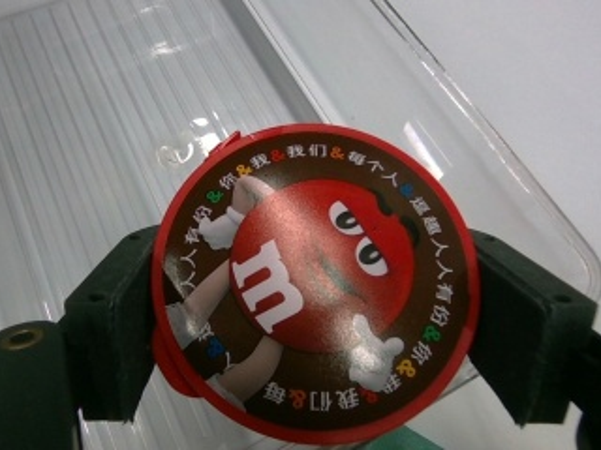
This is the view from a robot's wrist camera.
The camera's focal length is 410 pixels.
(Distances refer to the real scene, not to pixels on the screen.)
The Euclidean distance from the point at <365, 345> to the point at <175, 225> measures 0.041 m.
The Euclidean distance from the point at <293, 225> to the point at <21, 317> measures 0.144 m.
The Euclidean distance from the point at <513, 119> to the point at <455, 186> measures 0.055 m.
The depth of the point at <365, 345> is 0.073 m.
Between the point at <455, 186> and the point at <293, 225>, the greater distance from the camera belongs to the point at <455, 186>.
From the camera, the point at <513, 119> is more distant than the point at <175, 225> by 0.143 m.
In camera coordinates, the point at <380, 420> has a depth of 0.071 m.
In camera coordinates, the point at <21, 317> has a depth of 0.157 m.
